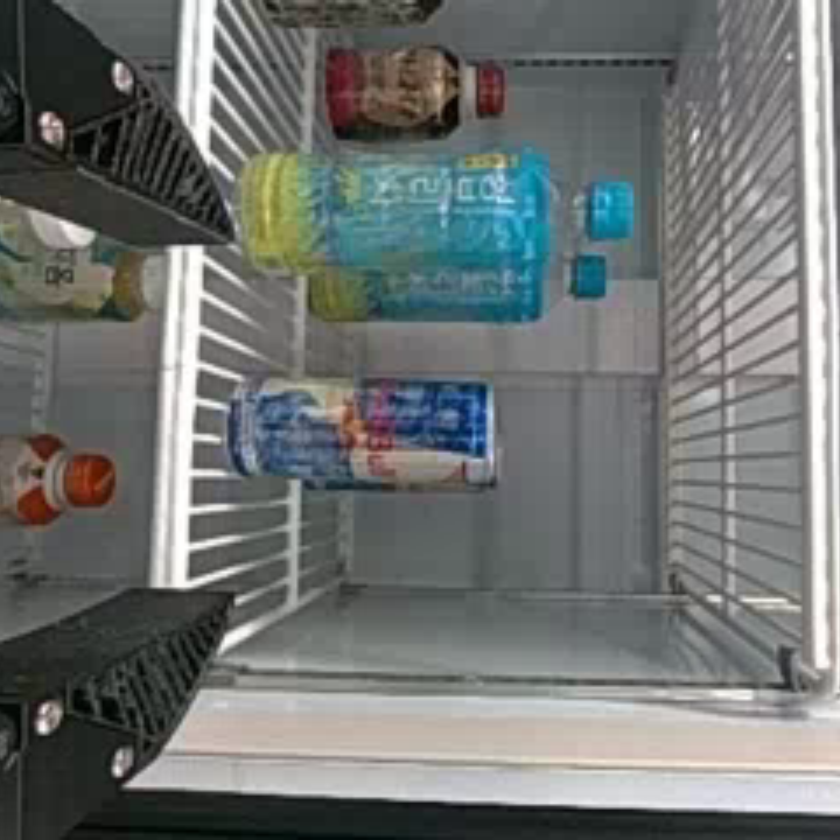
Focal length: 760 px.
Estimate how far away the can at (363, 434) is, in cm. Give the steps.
Physical span ≈ 13.4 cm
Edge pixels: (225, 434), (491, 434)
Apparent span = 491 − 225 = 266 px
Distance from the camera = focal length × physical span / apparent span = 760 × 13.4 / 266 = 38.3 cm
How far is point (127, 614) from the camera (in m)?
0.15
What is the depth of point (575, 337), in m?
0.67
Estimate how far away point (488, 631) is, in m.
0.49
